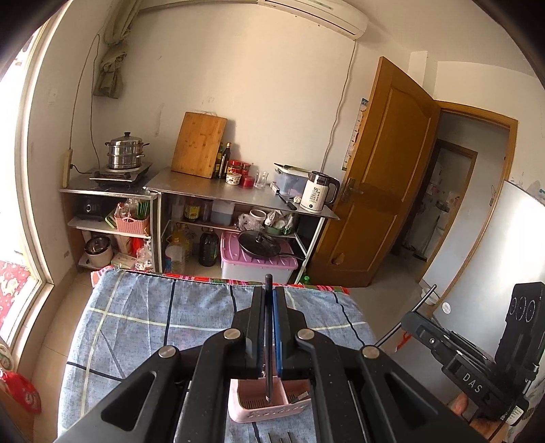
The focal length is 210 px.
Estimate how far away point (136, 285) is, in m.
0.458
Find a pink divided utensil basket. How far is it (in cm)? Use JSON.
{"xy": [129, 225], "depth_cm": 103.9}
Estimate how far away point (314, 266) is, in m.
1.665
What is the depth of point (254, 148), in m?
1.439
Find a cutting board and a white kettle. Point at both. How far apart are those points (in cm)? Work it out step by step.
Cutting board: pixel (201, 131), depth ≈ 125.2 cm
White kettle: pixel (316, 188), depth ≈ 121.2 cm
Gap in the image plane ≈ 87.0 cm
Depth gap = 125.2 − 121.2 = 4.0 cm
Straight-line distance = √(gap in the image plane² + depth gap²) = √(87.0² + 4.0²) = 87.1 cm
